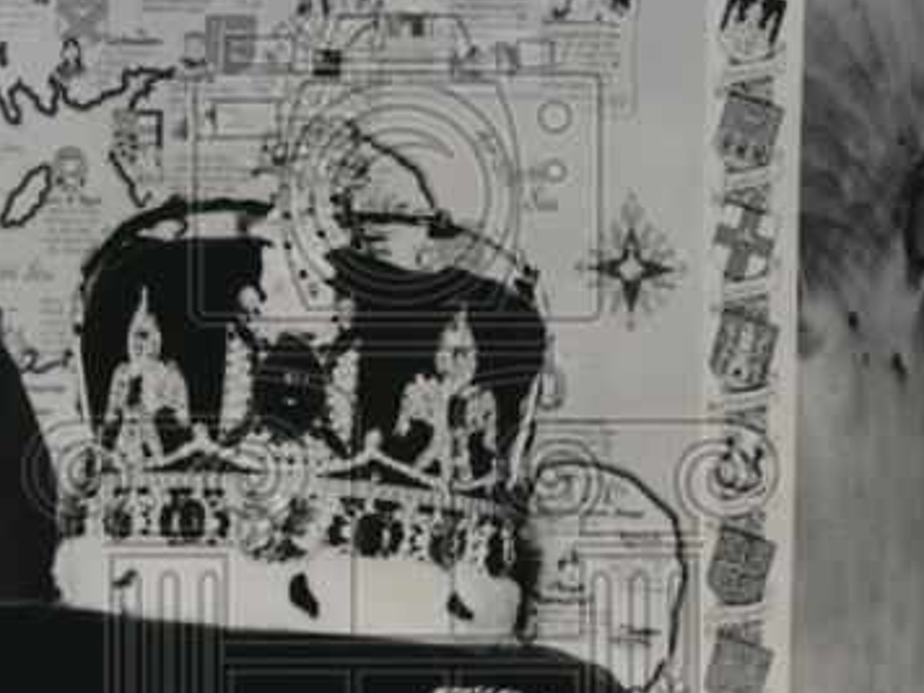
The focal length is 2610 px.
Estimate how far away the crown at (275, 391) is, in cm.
138.7
